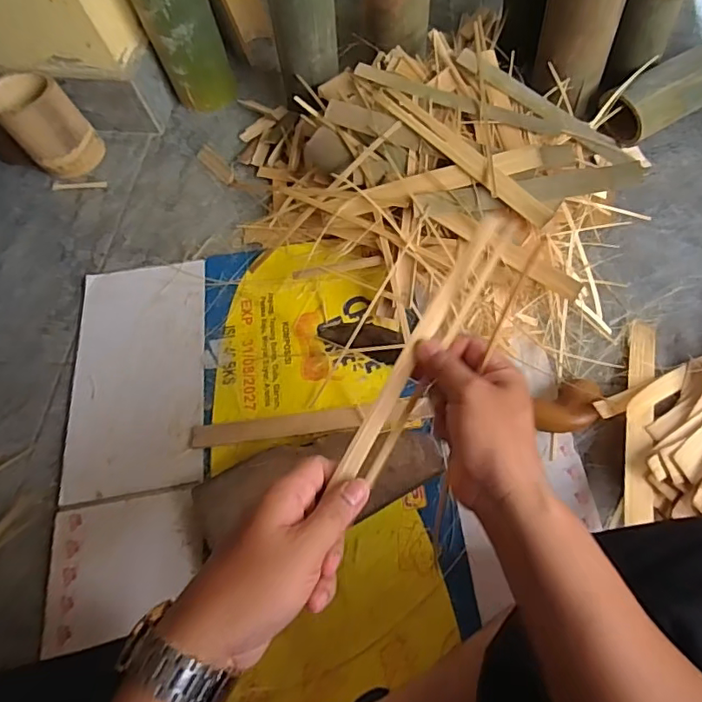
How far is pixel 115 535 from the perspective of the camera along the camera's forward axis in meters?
0.615

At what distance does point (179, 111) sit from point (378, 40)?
1.076ft

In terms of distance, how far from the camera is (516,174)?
23.85 inches

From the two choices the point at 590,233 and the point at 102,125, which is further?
the point at 102,125

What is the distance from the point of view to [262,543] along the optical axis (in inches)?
13.81

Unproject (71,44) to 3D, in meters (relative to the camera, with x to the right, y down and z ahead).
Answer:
(-0.353, -0.402, 0.702)

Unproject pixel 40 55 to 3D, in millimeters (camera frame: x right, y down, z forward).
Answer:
(-400, -397, 725)

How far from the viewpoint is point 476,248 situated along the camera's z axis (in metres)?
0.421

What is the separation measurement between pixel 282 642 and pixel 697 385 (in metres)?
0.504

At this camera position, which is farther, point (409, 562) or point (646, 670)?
point (409, 562)

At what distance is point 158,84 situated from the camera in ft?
2.589

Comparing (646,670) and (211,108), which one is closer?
(646,670)

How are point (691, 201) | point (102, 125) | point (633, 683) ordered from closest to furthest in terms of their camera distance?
1. point (633, 683)
2. point (691, 201)
3. point (102, 125)

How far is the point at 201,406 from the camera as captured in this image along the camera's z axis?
0.656 metres

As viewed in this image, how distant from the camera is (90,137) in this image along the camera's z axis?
77.7 centimetres

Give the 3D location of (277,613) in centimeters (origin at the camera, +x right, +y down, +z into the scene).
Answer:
(-3.6, 14.5, 34.4)

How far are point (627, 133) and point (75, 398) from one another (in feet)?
2.601

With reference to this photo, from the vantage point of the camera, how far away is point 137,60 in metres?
0.741

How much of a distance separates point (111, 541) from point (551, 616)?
452 mm

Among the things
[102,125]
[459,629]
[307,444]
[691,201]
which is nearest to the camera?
[459,629]

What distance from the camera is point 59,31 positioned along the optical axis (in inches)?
27.00

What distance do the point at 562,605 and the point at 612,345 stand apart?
370 millimetres

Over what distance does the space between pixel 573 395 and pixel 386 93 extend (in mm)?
434
